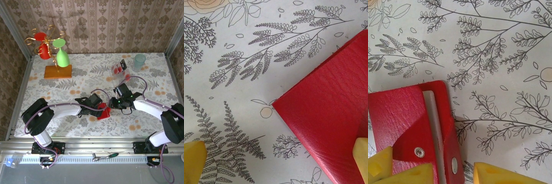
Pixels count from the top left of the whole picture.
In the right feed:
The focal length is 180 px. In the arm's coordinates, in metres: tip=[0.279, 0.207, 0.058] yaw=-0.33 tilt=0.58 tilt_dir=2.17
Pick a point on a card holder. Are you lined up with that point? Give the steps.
Card holder: at (401, 119)
Going straight down, the gripper lands at: (481, 144)
Error right in the picture ≈ -0.061 m
Error up in the picture ≈ 0.017 m
Picture right, in the arm's axes = (cos(yaw), sin(yaw)) = (cos(-0.33), sin(-0.33)) = (0.946, -0.324)
Picture up, in the arm's axes = (-sin(yaw), cos(yaw)) = (0.324, 0.946)
Move = error right * picture right + error up * picture up = -0.061 * (0.946, -0.324) + 0.017 * (0.324, 0.946) = (-0.052, 0.036) m
Target = tip + move = (0.279, 0.207) + (-0.052, 0.036) = (0.227, 0.243) m
Distance to move = sqrt((-0.052)^2 + 0.036^2) = 0.063 m
Lined up (within 0.02 m)? 0.063 >= 0.02, so no
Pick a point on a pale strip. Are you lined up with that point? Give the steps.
Pale strip: at (436, 130)
Going straight down, the gripper lands at: (481, 144)
Error right in the picture ≈ -0.032 m
Error up in the picture ≈ 0.009 m
Picture right, in the arm's axes = (cos(yaw), sin(yaw)) = (cos(-0.33), sin(-0.33)) = (0.946, -0.324)
Picture up, in the arm's axes = (-sin(yaw), cos(yaw)) = (0.324, 0.946)
Move = error right * picture right + error up * picture up = -0.032 * (0.946, -0.324) + 0.009 * (0.324, 0.946) = (-0.027, 0.019) m
Target = tip + move = (0.279, 0.207) + (-0.027, 0.019) = (0.252, 0.226) m
Distance to move = sqrt((-0.027)^2 + 0.019^2) = 0.033 m
Lined up (within 0.02 m)? 0.033 >= 0.02, so no
